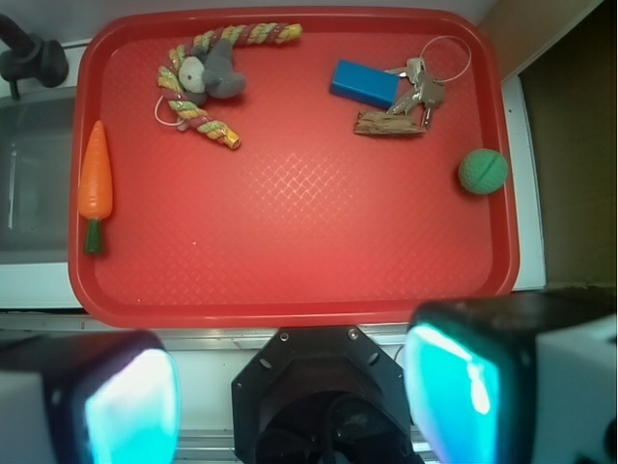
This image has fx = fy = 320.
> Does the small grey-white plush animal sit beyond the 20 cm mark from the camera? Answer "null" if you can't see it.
Yes
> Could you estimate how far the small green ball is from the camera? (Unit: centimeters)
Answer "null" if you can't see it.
29
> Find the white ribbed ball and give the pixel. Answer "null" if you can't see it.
null
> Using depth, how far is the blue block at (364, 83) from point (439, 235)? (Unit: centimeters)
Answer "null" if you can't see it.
16
